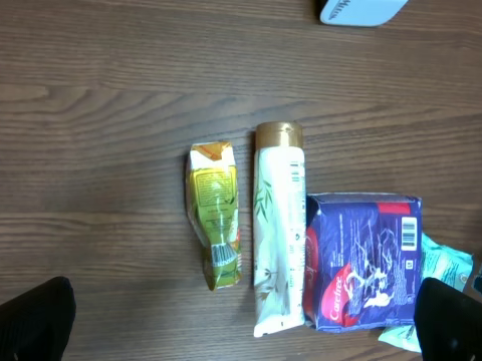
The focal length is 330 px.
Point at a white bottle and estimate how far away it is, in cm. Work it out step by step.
Position in the image: (279, 178)
Opposite edges: (279, 122), (279, 330)
Span in the image = 330 - 122 = 208 px
Physical span ≈ 19.8 cm
Distance = focal length × physical span / span in the image = 330 × 19.8 / 208 = 31.4 cm
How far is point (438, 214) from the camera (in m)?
0.396
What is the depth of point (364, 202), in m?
0.321
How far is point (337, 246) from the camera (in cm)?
30.8
